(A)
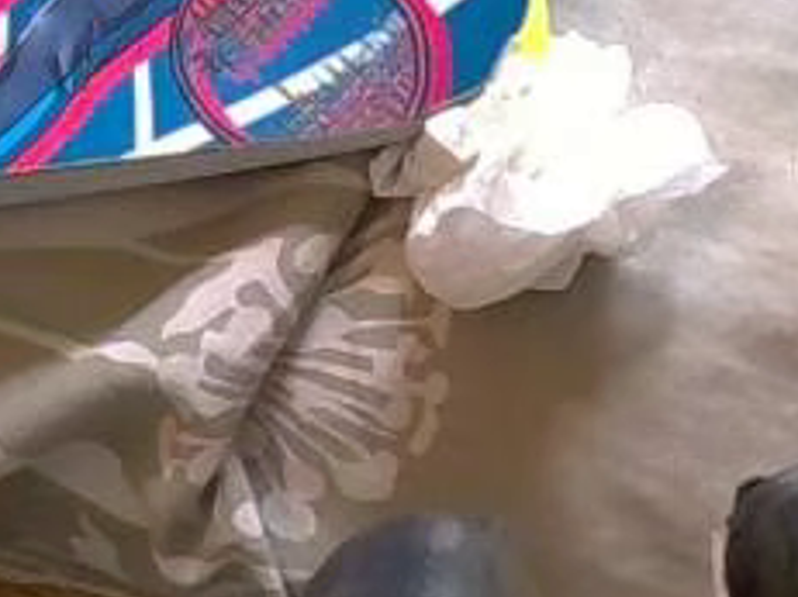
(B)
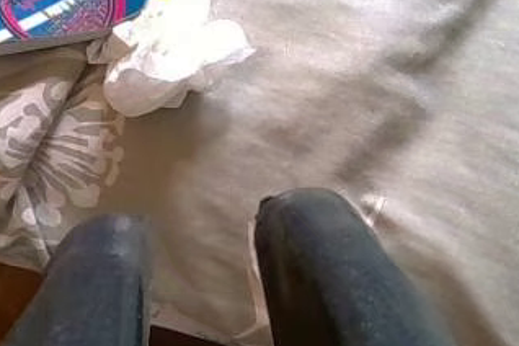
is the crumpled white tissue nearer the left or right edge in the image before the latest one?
right
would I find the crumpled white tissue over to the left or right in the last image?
left
